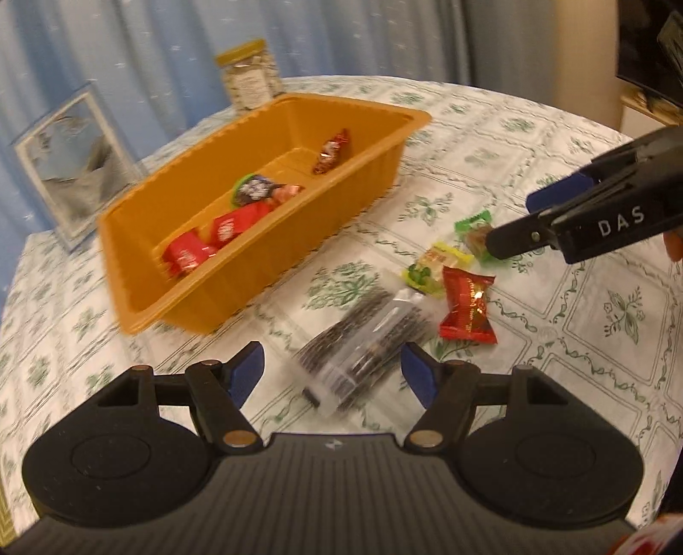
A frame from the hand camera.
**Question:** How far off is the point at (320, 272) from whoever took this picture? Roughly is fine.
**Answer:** 9 inches

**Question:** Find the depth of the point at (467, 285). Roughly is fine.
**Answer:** 7 inches

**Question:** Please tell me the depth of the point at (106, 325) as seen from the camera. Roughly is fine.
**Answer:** 10 inches

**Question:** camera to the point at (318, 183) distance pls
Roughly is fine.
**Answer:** 8 inches

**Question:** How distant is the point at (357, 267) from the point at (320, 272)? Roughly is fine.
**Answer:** 1 inch

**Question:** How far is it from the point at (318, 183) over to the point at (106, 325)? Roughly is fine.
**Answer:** 10 inches

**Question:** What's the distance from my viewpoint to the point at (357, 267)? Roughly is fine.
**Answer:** 9 inches

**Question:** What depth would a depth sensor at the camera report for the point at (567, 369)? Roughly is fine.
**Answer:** 5 inches

